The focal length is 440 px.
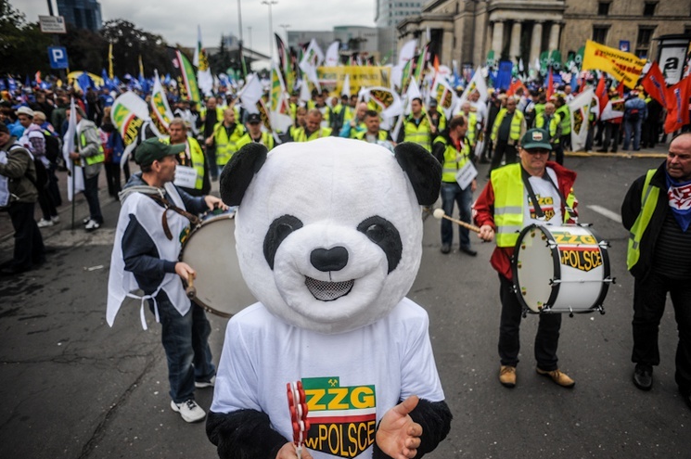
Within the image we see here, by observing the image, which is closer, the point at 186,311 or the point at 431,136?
the point at 186,311

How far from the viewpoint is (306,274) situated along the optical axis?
1305 millimetres

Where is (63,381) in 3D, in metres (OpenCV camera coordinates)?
(-2.42, 1.31, 3.76)

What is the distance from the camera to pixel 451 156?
6360mm

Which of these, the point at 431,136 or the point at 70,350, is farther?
the point at 431,136

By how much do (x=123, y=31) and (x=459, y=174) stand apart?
4915 centimetres

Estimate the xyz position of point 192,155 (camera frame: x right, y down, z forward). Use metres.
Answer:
(-2.14, -1.04, 6.13)

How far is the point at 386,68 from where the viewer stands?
14.4 metres

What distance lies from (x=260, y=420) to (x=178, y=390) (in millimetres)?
2005

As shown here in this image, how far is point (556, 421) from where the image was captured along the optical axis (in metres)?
3.16

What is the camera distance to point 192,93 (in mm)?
9649

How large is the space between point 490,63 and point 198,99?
27.5 metres

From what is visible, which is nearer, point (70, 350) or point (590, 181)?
point (70, 350)

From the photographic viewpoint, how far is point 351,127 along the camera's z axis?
859 cm

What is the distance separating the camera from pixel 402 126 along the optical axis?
870 cm

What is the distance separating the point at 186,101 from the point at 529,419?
13807 millimetres

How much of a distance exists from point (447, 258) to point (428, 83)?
8.45m

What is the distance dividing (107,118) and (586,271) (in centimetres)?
962

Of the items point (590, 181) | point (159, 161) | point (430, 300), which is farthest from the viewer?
point (590, 181)

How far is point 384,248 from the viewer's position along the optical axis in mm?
1403

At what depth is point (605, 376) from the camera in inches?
143

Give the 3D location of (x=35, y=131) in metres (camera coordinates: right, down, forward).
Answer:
(-5.37, -1.71, 7.59)

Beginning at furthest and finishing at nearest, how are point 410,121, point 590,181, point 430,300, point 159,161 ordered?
point 590,181
point 410,121
point 430,300
point 159,161
